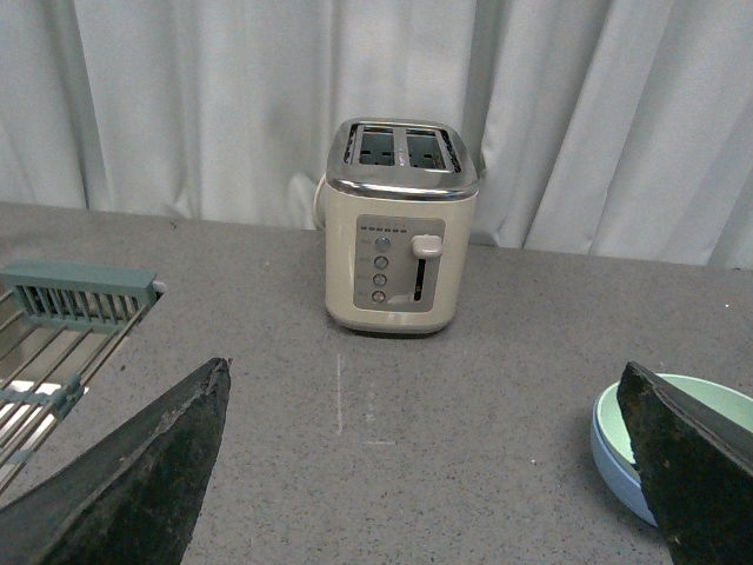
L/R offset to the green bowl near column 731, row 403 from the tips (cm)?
Right: 28.9 cm
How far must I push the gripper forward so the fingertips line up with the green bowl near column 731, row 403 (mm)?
About 211 mm
